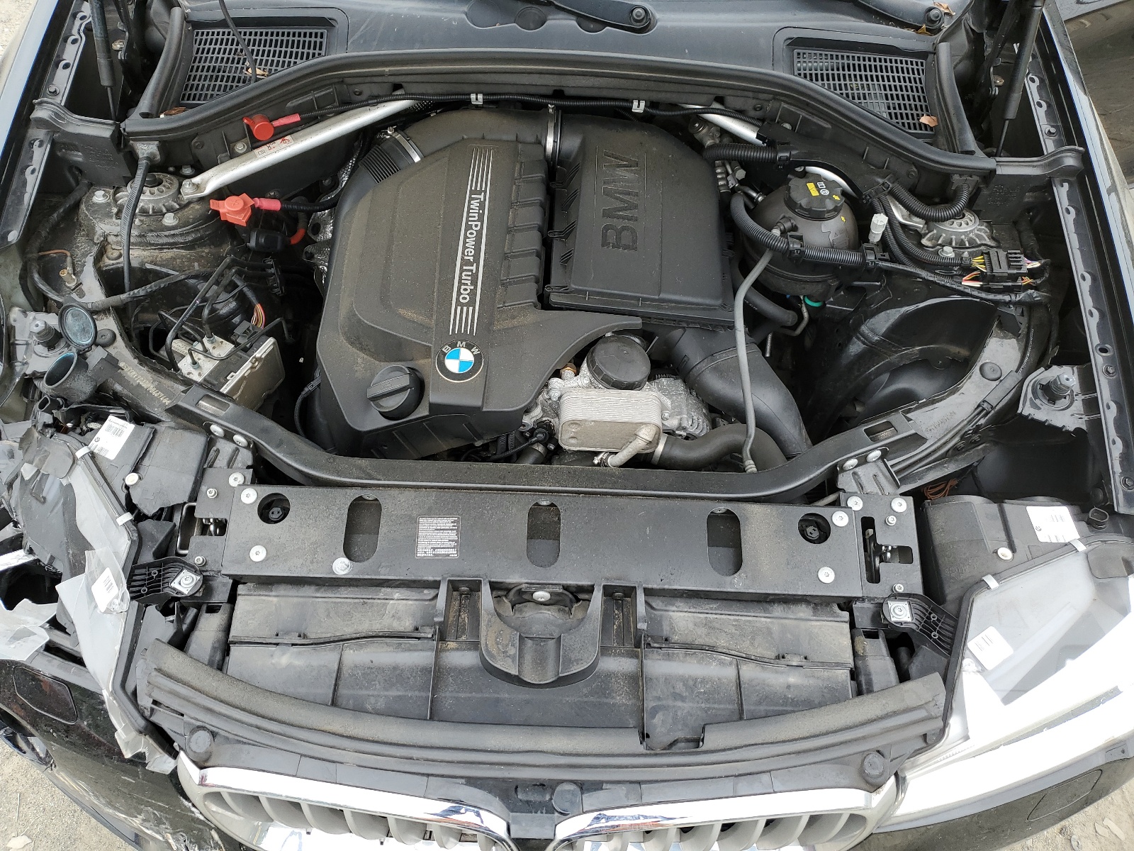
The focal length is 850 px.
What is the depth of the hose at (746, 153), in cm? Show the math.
Edge pixels: (703, 151), (790, 155)
True size ≈ 13.5 cm
Apparent size = √((790 − 703)² + (155 − 151)²) = 87 px
Distance from the camera = focal length × true size / apparent size = 850 × 13.5 / 87 = 131.9 cm
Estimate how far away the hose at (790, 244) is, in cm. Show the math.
Edge pixels: (730, 202), (862, 265)
True size ≈ 21.1 cm
Apparent size = √((862 − 730)² + (265 − 202)²) = 146 px
Distance from the camera = focal length × true size / apparent size = 850 × 21.1 / 146 = 122.8 cm
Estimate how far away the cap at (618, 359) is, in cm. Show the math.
Edge pixels: (586, 362), (650, 362)
True size ≈ 8.8 cm
Apparent size = 650 − 586 = 64 px
Distance from the camera = focal length × true size / apparent size = 850 × 8.8 / 64 = 116.9 cm
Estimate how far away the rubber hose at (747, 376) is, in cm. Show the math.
Edge pixels: (764, 252), (747, 472)
True size ≈ 29.8 cm
Apparent size = √((764 − 747)² + (472 − 252)²) = 221 px
Distance from the camera = focal length × true size / apparent size = 850 × 29.8 / 221 = 114.6 cm
